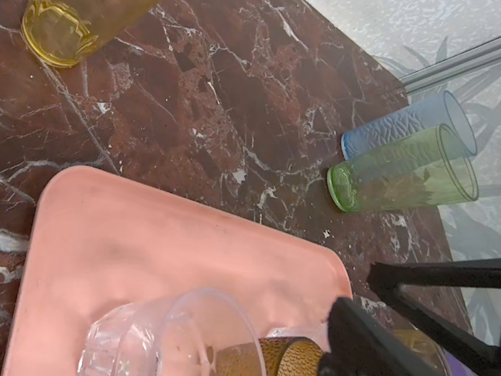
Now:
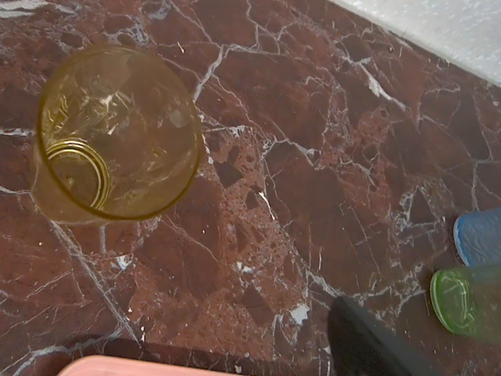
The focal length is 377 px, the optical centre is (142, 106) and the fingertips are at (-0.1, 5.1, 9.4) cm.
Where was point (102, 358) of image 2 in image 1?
[92, 169]
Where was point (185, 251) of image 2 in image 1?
[152, 111]
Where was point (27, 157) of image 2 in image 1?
[17, 3]
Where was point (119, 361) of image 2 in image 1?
[105, 174]
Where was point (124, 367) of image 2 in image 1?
[108, 181]
